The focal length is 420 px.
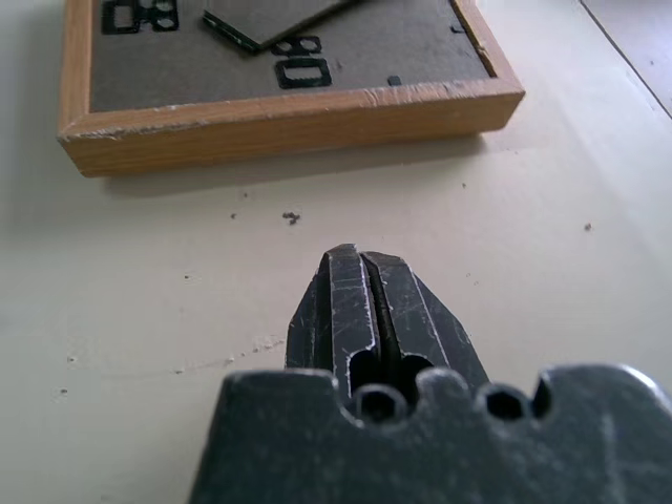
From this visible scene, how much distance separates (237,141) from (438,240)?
0.084 meters

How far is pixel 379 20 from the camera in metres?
0.187

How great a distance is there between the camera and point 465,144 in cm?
18.3

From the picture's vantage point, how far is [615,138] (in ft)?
0.641

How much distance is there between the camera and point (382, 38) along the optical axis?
18.1cm

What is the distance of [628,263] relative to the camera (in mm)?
162

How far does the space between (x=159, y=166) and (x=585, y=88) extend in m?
0.209

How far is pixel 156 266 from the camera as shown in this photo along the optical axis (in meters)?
0.139

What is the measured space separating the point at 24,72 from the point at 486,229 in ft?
0.652

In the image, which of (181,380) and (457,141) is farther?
(457,141)

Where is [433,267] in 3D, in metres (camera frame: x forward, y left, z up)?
(0.151, -0.037, -0.006)

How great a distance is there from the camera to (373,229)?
15.6cm

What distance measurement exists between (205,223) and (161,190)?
0.072 ft

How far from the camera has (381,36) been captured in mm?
181

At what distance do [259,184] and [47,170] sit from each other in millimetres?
76

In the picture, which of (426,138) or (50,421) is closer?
(50,421)

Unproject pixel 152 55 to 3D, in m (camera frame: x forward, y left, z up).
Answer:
(0.157, 0.068, 0.076)

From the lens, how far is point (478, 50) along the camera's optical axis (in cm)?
18.3

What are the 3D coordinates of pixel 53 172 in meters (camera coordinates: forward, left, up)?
(0.148, 0.101, 0.029)

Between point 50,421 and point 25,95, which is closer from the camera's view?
point 50,421
